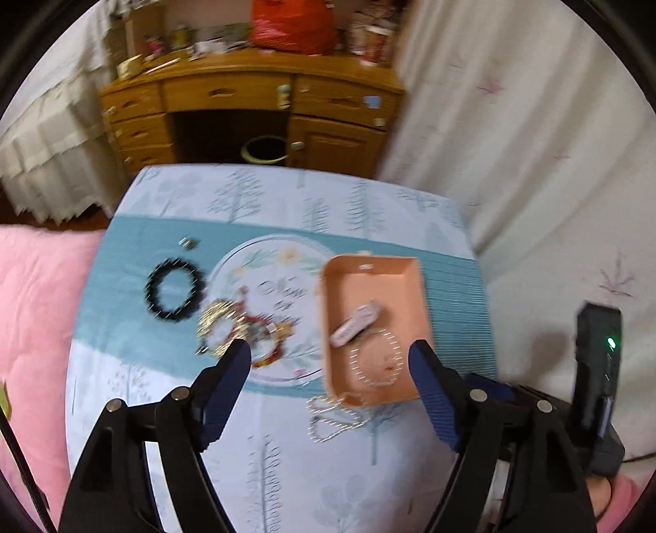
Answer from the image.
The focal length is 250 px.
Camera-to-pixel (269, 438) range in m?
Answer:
0.240
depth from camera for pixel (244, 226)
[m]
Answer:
0.357
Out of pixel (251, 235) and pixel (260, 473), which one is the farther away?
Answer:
pixel (251, 235)
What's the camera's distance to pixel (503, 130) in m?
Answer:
0.321
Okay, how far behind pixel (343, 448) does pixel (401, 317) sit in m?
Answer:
0.084
